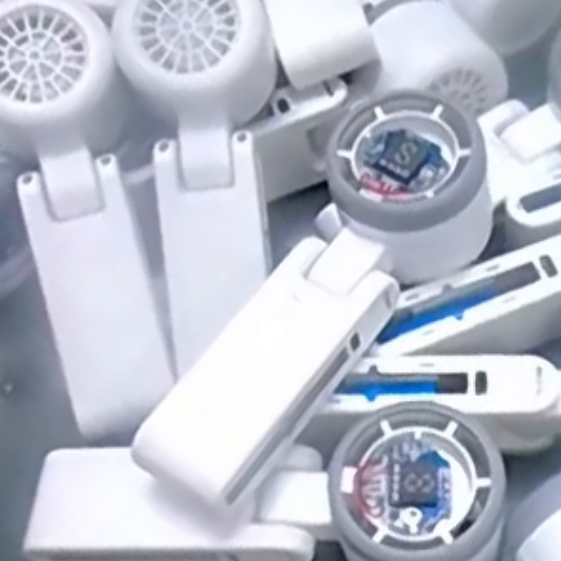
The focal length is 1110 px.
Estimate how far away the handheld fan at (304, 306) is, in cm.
39.0
